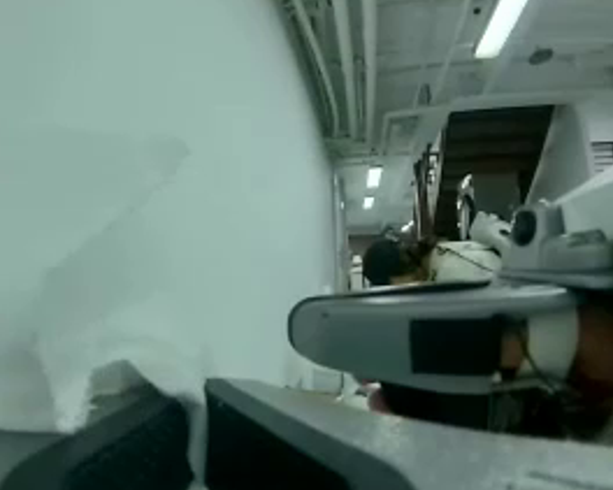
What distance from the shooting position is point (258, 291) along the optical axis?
3.535ft

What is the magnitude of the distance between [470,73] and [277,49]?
2.30 m

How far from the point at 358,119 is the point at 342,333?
3.45 metres

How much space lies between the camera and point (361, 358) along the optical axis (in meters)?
0.12

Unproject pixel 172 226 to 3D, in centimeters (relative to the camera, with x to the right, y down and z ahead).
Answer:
(-21.6, -2.8, 54.8)

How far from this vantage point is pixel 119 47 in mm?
387

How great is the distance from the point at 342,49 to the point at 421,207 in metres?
3.38

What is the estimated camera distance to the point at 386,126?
3.67 metres

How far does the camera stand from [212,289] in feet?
2.36

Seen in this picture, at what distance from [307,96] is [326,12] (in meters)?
0.67

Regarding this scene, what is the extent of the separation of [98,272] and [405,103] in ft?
12.21

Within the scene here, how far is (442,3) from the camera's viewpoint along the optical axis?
2.16 meters

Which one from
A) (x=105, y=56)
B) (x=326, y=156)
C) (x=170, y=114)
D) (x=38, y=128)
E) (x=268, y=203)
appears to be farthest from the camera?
(x=326, y=156)

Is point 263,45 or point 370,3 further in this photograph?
point 370,3

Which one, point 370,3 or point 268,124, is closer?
point 268,124

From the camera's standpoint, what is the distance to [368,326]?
0.12 m

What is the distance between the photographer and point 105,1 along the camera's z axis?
348 mm

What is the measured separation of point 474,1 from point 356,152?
232.0cm

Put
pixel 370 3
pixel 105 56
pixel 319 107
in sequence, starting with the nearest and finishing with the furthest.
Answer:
pixel 105 56 < pixel 370 3 < pixel 319 107

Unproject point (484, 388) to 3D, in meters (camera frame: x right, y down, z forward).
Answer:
(0.057, 0.044, 0.110)

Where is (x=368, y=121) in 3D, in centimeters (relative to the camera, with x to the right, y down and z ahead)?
(61.8, -113.8, 332.2)

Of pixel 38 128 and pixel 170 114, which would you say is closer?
pixel 38 128

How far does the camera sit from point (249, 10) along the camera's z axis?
1.10 meters
